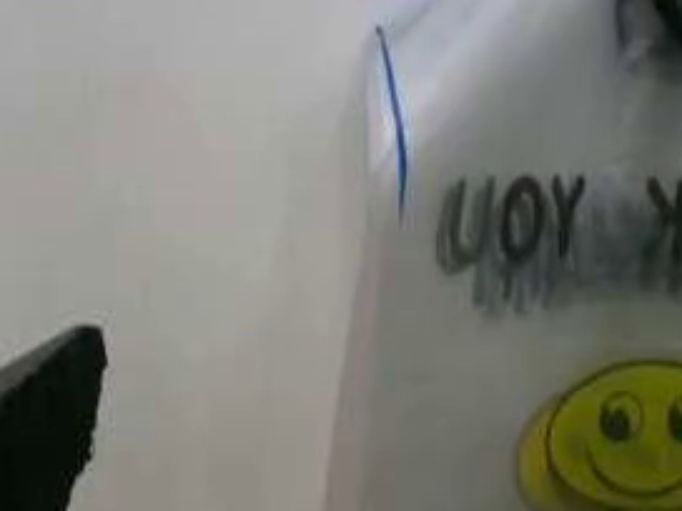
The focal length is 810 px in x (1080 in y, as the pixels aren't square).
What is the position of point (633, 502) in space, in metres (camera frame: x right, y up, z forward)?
(0.153, -0.097, 0.416)

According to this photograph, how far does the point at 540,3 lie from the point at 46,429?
1.032 feet

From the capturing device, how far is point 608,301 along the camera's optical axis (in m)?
0.408

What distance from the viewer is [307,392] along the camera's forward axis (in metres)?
0.420

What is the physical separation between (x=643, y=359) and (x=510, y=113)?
0.124m

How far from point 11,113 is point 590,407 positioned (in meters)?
0.298

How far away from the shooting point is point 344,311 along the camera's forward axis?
41.8 cm

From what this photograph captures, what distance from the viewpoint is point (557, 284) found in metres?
0.400

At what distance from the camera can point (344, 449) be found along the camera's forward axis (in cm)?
36.3

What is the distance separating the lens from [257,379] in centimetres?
41.5

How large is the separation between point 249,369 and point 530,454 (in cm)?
14.6

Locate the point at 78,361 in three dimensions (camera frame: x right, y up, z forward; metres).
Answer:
(-0.037, -0.011, 0.115)

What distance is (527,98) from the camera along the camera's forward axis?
37.2 centimetres

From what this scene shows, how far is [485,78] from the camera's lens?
36.0 cm

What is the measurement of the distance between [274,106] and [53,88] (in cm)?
10.1

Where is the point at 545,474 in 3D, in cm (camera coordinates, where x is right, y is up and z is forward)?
(10.4, -8.4, 40.8)

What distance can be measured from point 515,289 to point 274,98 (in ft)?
0.438

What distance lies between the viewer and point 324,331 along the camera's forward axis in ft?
1.370
